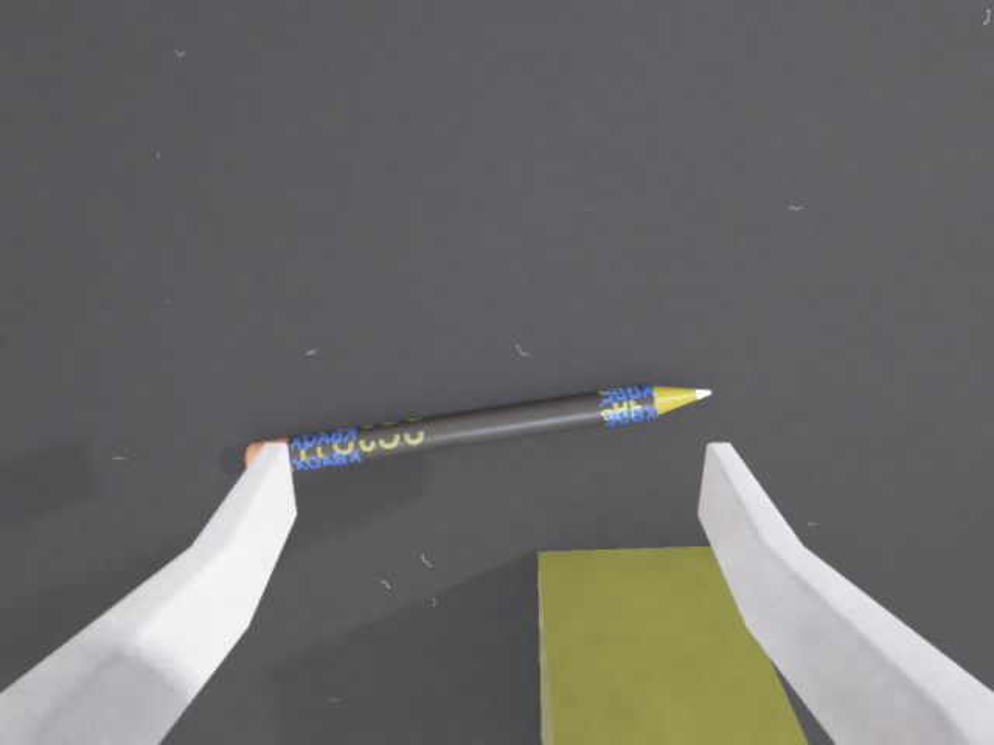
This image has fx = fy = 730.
need to line the fingers up with point (238, 95), which way, left or right? left
How far ahead along the tool axis is the pen from the TCP? (Unit: centimetres) 4.0
Determine if the end effector, advanced 2 cm along its pointing direction, would still be short of point (238, 95). yes
how far forward must the claw go to be level with point (892, 8)
(Unit: centimetres) 4.9
Left or right: where is point (892, 8) relative to the jaws? right
